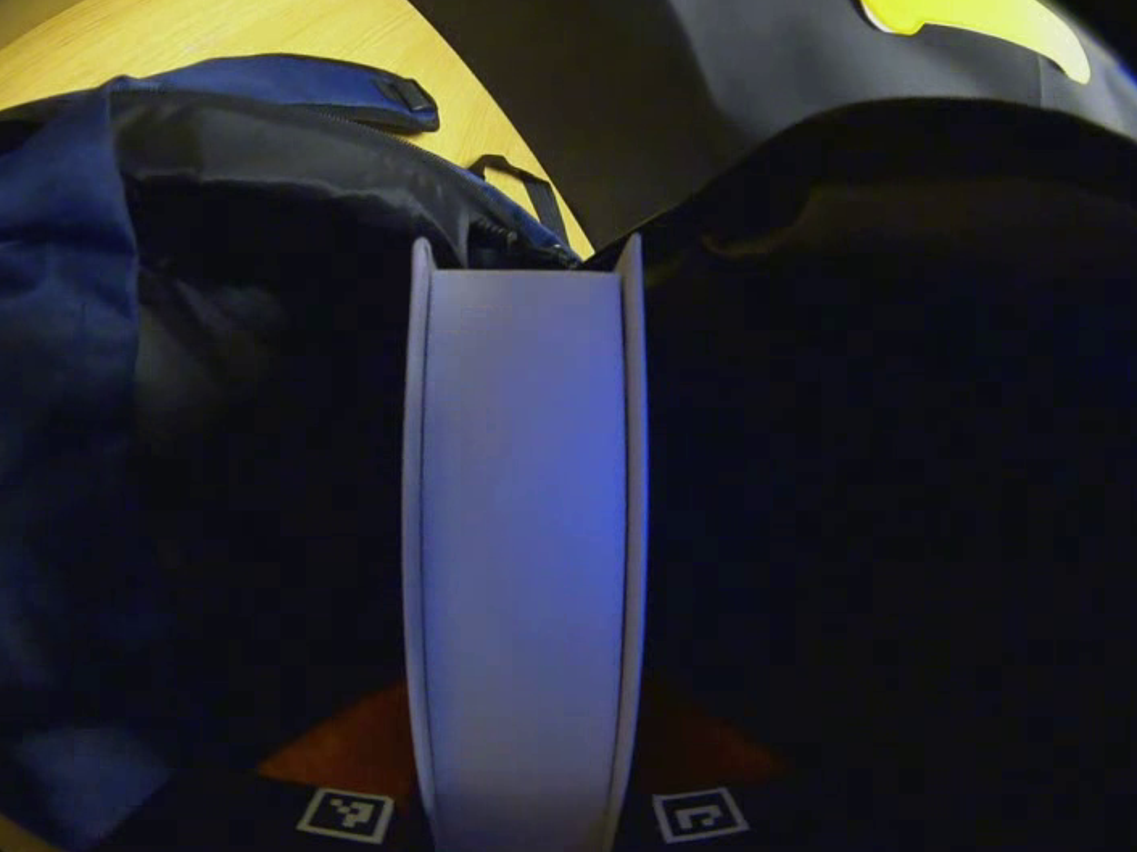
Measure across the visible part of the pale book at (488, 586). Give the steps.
Actual span ~ 4.0 cm
Opposite edges: (406, 586), (641, 586)
Apparent span = 641 - 406 = 235 px
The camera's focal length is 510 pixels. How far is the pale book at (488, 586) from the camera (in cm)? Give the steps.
Distance from the camera = focal length * actual span / apparent span = 510 * 4.0 / 235 = 8.7 cm
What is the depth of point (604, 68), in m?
0.279
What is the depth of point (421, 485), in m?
0.084
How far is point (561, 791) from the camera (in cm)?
7.9
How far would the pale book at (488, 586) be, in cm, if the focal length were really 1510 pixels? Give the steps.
Distance from the camera = focal length * actual span / apparent span = 1510 * 4.0 / 235 = 25.7 cm
